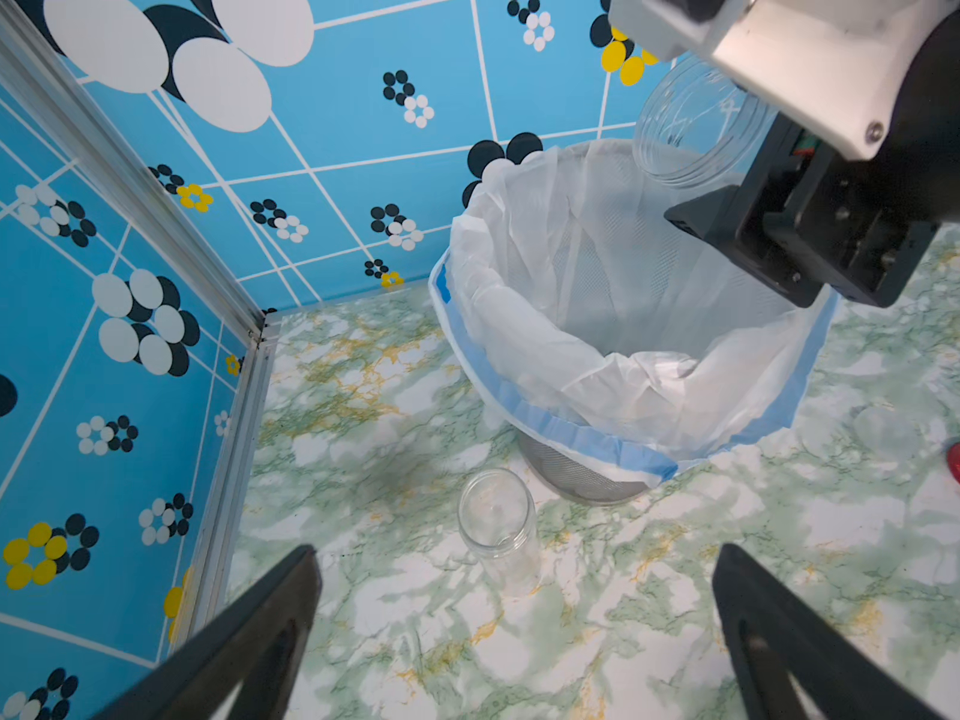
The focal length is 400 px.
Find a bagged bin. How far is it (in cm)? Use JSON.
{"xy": [678, 393], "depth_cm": 21.6}
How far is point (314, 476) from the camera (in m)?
0.485
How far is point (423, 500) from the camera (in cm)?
45.6
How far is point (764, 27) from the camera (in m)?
0.109
